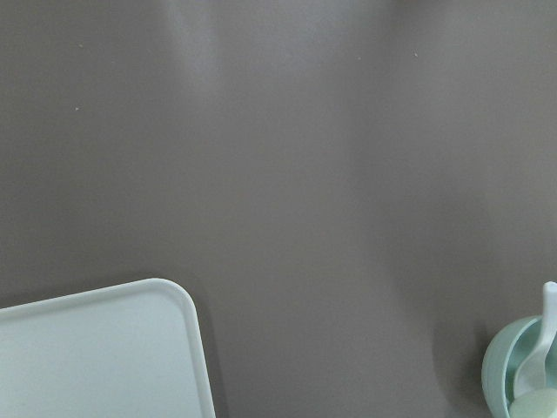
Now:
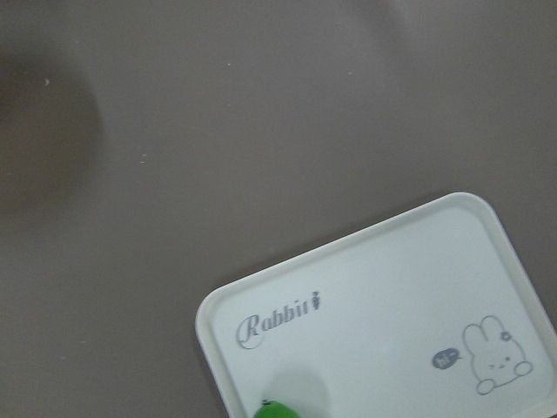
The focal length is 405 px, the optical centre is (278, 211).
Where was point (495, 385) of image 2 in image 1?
out of view
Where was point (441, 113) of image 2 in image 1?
[173, 182]
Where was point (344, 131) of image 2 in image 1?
[43, 177]
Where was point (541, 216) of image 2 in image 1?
[254, 319]
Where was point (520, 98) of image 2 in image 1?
[268, 185]
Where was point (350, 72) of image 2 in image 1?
[74, 109]
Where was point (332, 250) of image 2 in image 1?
out of view
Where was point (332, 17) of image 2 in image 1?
[73, 40]
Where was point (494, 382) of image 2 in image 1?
out of view
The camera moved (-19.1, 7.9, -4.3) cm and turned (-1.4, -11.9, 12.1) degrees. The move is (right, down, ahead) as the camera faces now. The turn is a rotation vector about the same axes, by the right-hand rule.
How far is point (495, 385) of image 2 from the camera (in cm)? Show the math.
In image 1: out of view, so can't triangulate
Estimated depth ≈ 38.0 cm
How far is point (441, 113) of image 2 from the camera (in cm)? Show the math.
In image 1: (173, 182)
Lens distortion: small
Corrected for the turn = (173, 182) rotated by (1.4, 11.9, -12.1) degrees = (254, 186)
Disparity in x = 254 - 441 = -187 px
Pixels from centre = 254 - 278 = -24 px
Depth = (focal length * move right - pixels from centre * move ahead) / disparity = (405 * (-19.1) - (-24) * (-4.3)) / (-187) = (-7735.5 - 103.2) / (-187) = -7838.7 / (-187) = 41.9 cm
